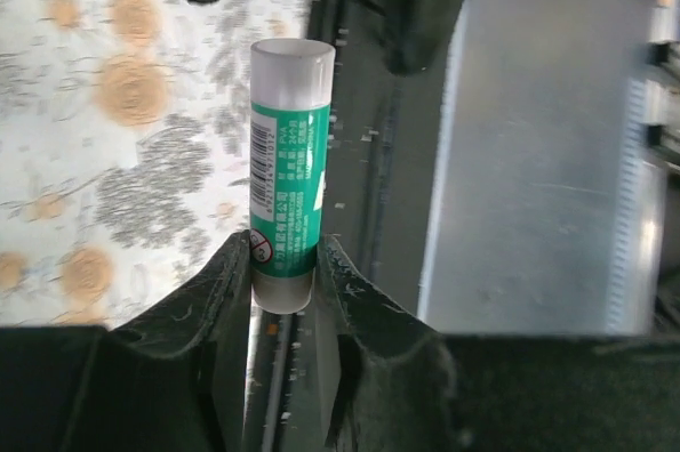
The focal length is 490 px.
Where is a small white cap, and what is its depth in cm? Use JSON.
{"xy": [282, 292], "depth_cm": 13.5}
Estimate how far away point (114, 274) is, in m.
0.279
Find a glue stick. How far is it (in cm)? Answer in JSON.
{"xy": [293, 63], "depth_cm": 10.6}
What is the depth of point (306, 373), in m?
0.353
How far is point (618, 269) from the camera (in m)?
0.611
